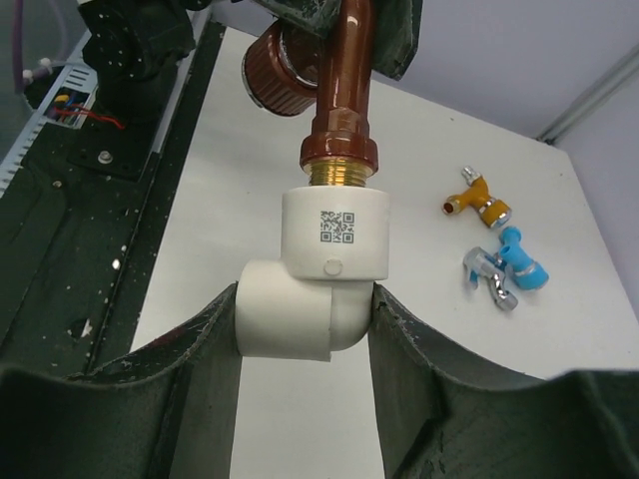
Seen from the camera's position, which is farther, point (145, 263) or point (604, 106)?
point (604, 106)

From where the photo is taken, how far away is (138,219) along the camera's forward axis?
39.5 cm

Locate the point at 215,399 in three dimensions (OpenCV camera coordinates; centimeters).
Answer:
(-2.5, 3.8, 9.4)

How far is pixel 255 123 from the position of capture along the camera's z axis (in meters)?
0.52

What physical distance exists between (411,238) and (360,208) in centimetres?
41.0

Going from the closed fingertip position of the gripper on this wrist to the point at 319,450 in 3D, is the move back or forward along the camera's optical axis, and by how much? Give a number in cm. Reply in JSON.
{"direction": "forward", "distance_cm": 19.7}

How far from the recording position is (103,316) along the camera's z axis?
0.34 m

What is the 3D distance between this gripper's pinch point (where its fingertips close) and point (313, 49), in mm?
95

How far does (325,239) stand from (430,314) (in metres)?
0.38

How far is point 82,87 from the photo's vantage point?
1.469 feet

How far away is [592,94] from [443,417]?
91.7cm

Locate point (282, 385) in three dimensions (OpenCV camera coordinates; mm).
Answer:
(-35, 133, 363)

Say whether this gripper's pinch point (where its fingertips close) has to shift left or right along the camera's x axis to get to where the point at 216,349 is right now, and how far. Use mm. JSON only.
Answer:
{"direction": "left", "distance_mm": 21}

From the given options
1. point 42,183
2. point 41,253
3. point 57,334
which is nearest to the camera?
point 57,334

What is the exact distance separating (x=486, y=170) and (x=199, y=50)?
1.620 feet

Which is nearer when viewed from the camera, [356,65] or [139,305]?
[356,65]

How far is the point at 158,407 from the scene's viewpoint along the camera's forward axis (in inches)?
2.37

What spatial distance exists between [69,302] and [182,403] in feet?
1.06

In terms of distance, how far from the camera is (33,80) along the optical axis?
429 mm

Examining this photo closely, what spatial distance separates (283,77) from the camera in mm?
164

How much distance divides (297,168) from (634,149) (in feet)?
1.99

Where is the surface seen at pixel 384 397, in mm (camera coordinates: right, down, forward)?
(18, 44, 110)

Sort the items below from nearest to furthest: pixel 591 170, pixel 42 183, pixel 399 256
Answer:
pixel 42 183
pixel 399 256
pixel 591 170

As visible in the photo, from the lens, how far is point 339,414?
1.209ft

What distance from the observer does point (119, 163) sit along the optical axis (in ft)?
1.34

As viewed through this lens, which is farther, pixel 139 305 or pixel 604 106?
pixel 604 106

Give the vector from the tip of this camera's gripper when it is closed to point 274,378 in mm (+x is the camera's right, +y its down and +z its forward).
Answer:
(-39, 106, 215)
